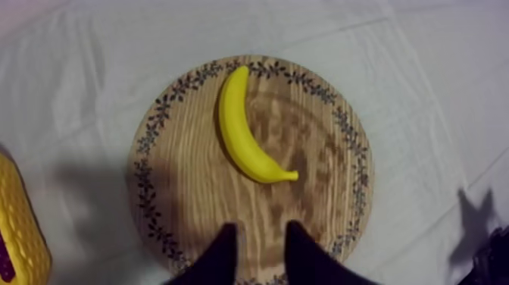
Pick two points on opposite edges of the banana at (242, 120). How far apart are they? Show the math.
Physical size ~ 14.6 cm
Edge pixels: (224, 83), (272, 182)
Size in pixels = sqrt((272 - 224)**2 + (182 - 83)**2) = 110 px
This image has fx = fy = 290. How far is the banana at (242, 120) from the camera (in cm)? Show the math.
Depth = focal length * physical size / size in pixels = 290 * 14.6 / 110 = 38.5 cm
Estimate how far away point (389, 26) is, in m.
0.48
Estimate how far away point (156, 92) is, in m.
0.39
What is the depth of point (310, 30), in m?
0.45
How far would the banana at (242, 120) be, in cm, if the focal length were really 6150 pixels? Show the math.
Depth = focal length * physical size / size in pixels = 6150 * 14.6 / 110 = 816.3 cm
